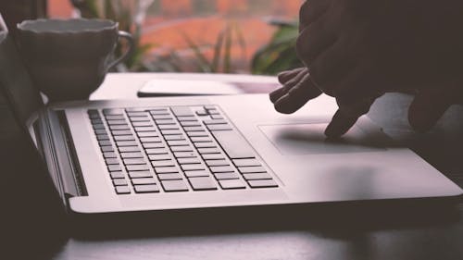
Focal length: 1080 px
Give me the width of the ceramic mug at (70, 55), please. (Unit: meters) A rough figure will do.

Approximately 0.09m.

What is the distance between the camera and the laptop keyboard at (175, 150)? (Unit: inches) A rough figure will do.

I'd estimate 30in.

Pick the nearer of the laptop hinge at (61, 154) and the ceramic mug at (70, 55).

The laptop hinge, it seems.

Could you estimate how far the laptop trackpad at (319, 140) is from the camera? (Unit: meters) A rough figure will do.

Somewhere near 0.80m.

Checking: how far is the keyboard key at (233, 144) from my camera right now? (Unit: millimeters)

Depth: 775mm.

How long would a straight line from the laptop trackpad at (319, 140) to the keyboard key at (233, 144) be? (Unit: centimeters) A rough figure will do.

Roughly 7cm.

